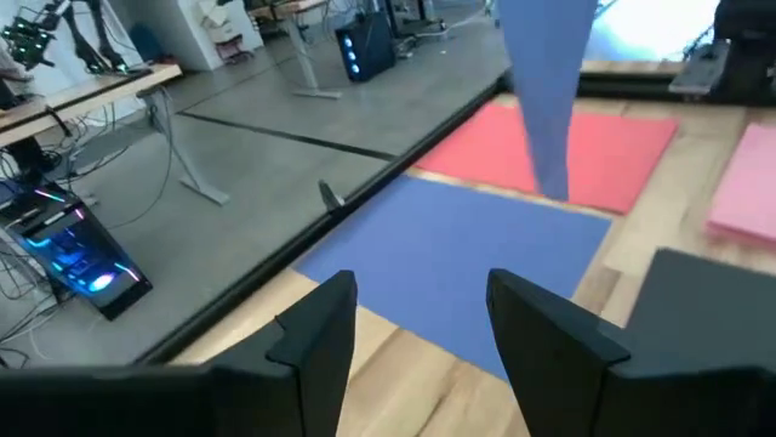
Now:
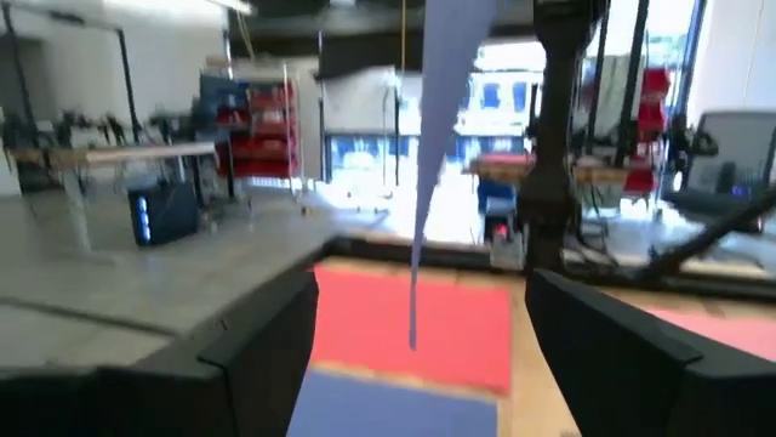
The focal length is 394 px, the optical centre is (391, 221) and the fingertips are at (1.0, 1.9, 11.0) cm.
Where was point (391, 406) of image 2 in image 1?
[526, 217]
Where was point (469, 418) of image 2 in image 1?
[581, 232]
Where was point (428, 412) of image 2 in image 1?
[553, 223]
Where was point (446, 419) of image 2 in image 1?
[562, 232]
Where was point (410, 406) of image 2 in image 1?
[539, 220]
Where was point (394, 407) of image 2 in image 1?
[529, 217]
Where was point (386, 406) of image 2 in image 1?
[522, 216]
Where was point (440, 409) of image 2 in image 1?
[564, 222]
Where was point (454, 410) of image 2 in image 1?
[572, 226]
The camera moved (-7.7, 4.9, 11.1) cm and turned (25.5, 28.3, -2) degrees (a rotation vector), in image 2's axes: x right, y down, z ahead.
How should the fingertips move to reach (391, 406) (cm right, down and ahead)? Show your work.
Same point in image 1: (526, 217)
Lens distortion: small
Without the rotation = (526, 217) rotated by (-25.5, -28.3, 2) degrees = (323, 405)
Shift in x = 323 - 391 = -68 px
Pixels from centre = 323 - 391 = -68 px
Depth = (focal length * move right - pixels from centre * move ahead) / shift = (394 * (-7.7) - (-68) * 11.1) / (-68) = (-3033.8 - (-754.8)) / (-68) = -2279 / (-68) = 33.5 cm
Right of the camera = (x - centre x) * depth / focal length = (391 - 391) * 33.5 / 394 = 0.0 cm
Down from the camera = (y - centre y) * depth / focal length = (406 - 221) * 33.5 / 394 = 15.7 cm
Offset = (right, down, depth) - fingertips = (0.0, 15.7, 33.5) - (1.0, 1.9, 11.0) = (-1.0, 13.8, 22.5) cm
Between the fingers? no
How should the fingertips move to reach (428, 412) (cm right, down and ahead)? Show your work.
Same point in image 1: (553, 223)
Lens distortion: small
Without the rotation = (553, 223) rotated by (-25.5, -28.3, 2) degrees = (349, 410)
Shift in x = 349 - 428 = -79 px
Pixels from centre = 349 - 391 = -42 px
Depth = (focal length * move right - pixels from centre * move ahead) / shift = (394 * (-7.7) - (-42) * 11.1) / (-79) = (-3033.8 - (-466.2)) / (-79) = -2567.6 / (-79) = 32.5 cm
Right of the camera = (x - centre x) * depth / focal length = (428 - 391) * 32.5 / 394 = 3.1 cm
Down from the camera = (y - centre y) * depth / focal length = (412 - 221) * 32.5 / 394 = 15.8 cm
Offset = (right, down, depth) - fingertips = (3.1, 15.8, 32.5) - (1.0, 1.9, 11.0) = (2.1, 13.9, 21.5) cm
Between the fingers? no
